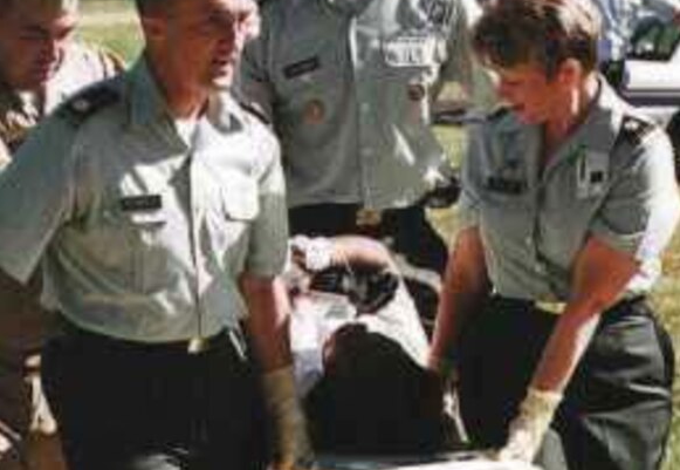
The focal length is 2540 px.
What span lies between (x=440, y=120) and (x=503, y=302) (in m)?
1.78

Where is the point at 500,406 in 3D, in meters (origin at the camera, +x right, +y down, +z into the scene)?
(0.33, 0.35, 5.24)

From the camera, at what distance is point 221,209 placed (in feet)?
16.2

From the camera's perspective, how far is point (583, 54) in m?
5.07

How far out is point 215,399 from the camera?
194 inches

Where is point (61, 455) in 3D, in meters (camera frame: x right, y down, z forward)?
(-0.59, 0.47, 5.40)

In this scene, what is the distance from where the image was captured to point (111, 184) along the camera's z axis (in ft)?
15.8

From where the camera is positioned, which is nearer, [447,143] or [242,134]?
[242,134]

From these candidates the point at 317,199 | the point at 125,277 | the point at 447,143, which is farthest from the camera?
the point at 447,143

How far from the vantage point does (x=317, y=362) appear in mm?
5516

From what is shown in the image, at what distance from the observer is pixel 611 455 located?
5210 millimetres

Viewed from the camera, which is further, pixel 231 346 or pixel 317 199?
pixel 317 199

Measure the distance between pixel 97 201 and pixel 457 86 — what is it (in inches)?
61.8

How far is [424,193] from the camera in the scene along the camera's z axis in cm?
606

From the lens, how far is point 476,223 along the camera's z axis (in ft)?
17.4

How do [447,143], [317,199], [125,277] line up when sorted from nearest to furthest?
[125,277] → [317,199] → [447,143]

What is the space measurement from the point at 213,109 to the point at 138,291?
0.42m

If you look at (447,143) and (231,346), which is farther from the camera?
(447,143)

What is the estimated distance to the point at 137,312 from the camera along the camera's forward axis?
483cm

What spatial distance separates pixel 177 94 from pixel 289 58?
1.11 metres

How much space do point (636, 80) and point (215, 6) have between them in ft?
56.2

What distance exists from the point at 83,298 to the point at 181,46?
517mm

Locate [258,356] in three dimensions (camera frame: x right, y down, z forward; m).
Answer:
(-0.17, 0.25, 5.17)
